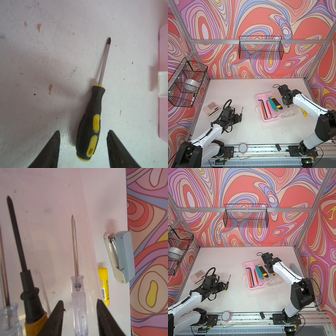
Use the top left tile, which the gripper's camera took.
My camera shows the black-yellow screwdriver at (x=93, y=105); should I move up or down in this frame to point straight at it?
Up

Should the hand be moved left or right to match up with the black-yellow screwdriver at (x=93, y=105)?
Right

Determine if the end effector, advanced 21 mm along its pointing direction, would still be short of the black-yellow screwdriver at (x=93, y=105). (Y/N)
Y

